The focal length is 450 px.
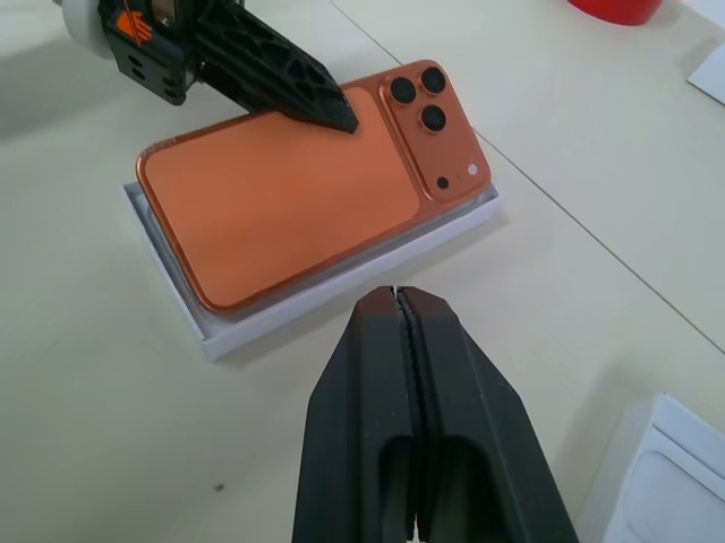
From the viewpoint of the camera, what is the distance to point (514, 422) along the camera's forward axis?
0.203 ft

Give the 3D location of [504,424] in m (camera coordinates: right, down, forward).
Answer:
(0.020, 0.021, 0.061)

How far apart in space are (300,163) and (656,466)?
8.22 inches

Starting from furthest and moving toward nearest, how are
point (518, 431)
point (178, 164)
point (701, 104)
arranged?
point (701, 104) > point (178, 164) > point (518, 431)

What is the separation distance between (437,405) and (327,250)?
137 mm

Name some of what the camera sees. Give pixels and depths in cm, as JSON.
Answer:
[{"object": "white box", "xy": [322, 293], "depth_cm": 20.1}]

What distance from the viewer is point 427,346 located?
0.070 meters

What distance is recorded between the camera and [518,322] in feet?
0.766

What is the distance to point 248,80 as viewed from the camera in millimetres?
187

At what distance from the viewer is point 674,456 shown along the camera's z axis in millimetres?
200

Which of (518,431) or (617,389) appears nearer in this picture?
(518,431)

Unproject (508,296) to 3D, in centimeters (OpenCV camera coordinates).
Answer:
(8.1, 1.4, 24.0)

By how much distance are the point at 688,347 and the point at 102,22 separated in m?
0.325

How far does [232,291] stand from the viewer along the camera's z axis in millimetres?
181

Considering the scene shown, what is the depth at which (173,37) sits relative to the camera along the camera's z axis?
0.172 m

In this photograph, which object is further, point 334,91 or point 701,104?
point 701,104

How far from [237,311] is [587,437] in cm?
17.2

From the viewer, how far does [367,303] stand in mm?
87
